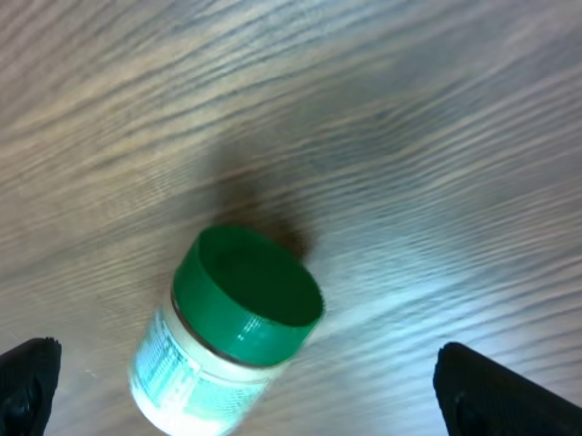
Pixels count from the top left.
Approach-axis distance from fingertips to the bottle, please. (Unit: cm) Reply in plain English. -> For the fingertips to be even with the bottle, the arm must advance 4.3 cm.
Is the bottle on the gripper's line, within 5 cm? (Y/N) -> Y
